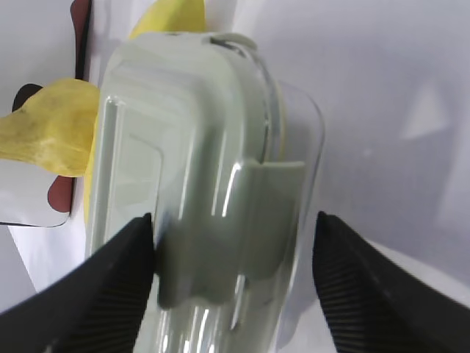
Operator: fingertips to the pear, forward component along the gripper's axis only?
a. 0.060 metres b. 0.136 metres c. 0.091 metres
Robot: b. 0.136 metres
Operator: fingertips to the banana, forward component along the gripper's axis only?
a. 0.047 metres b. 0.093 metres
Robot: b. 0.093 metres
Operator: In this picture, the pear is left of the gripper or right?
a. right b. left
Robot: b. left
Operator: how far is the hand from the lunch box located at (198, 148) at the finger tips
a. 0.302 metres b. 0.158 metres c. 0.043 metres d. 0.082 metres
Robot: c. 0.043 metres
